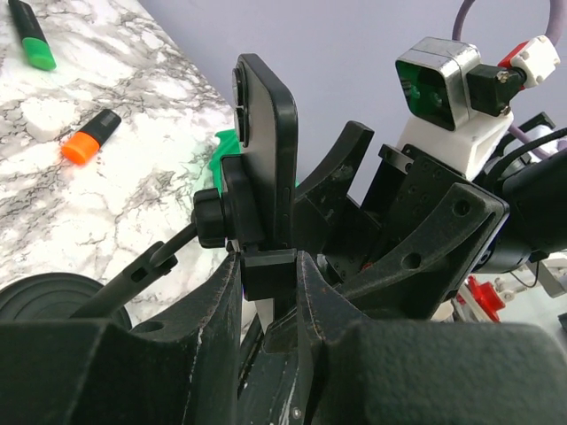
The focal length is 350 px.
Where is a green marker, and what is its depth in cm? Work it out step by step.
Pixel: (34, 43)
Opposite edges: (21, 39), (42, 30)
Size in pixels = √((42 - 21)² + (39 - 30)²) = 23 px
Real size ≈ 2.8 cm
Depth = focal length × real size / size in pixels = 350 × 2.8 / 23 = 42.6 cm
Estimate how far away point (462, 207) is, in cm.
16.1
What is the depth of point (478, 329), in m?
0.034
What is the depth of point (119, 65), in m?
0.520
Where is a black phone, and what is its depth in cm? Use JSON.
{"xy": [264, 111], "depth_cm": 12.6}
